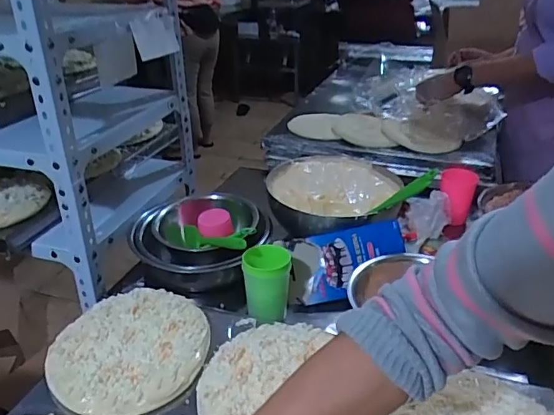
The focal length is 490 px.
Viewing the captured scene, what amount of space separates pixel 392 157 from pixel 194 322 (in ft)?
2.46

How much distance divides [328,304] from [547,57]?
0.70 m

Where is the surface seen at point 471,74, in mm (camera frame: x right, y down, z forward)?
(465, -317, 1157)

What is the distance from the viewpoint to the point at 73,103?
100.2 centimetres

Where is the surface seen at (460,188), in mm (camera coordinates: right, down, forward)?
(392, -40, 1036)

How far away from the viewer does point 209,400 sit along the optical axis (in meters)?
0.55

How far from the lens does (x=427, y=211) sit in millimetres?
977

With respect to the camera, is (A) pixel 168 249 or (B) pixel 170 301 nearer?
(B) pixel 170 301

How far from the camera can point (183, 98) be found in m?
1.07

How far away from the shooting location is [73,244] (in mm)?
819

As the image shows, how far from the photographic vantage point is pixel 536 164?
1.20 m

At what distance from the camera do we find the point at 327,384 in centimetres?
33.5

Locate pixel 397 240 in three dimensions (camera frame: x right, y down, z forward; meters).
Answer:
(0.207, 0.057, 0.835)

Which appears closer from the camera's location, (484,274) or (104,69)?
(484,274)

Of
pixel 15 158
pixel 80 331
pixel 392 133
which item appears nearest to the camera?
pixel 80 331

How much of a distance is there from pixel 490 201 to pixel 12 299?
5.315 feet

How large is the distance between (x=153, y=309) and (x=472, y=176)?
2.354ft

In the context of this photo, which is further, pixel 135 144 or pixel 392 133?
pixel 392 133

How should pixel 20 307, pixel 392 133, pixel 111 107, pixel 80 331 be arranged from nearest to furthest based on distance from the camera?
pixel 80 331, pixel 111 107, pixel 392 133, pixel 20 307

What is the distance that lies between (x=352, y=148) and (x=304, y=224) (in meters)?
0.44

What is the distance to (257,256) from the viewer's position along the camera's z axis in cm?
80.0

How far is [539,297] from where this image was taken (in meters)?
0.27

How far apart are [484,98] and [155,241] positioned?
89.4cm
